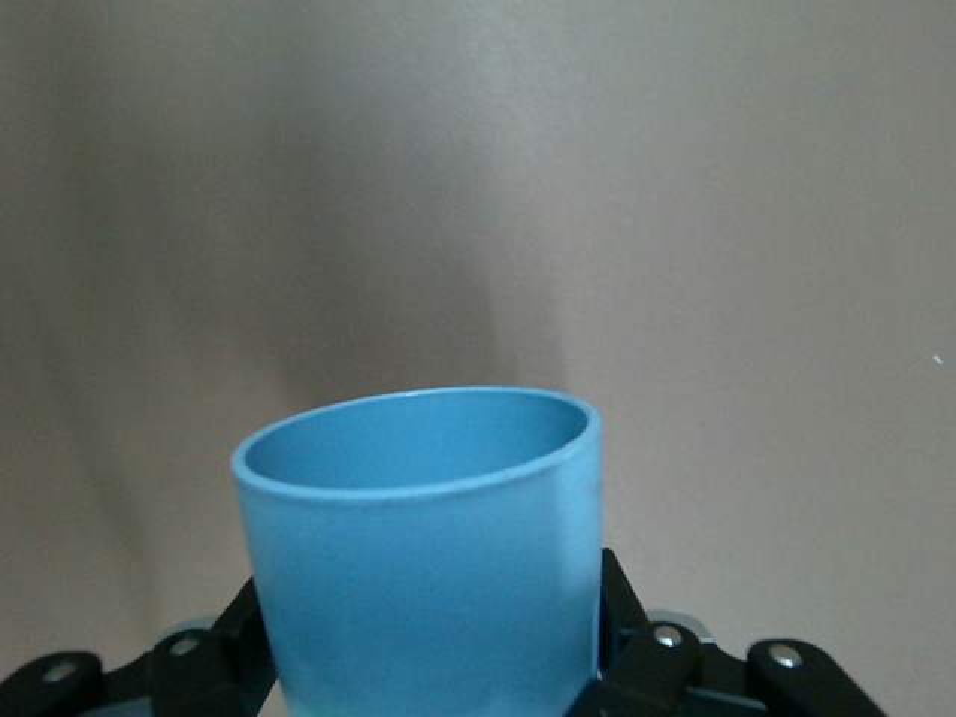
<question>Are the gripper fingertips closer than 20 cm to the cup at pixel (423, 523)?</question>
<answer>Yes</answer>
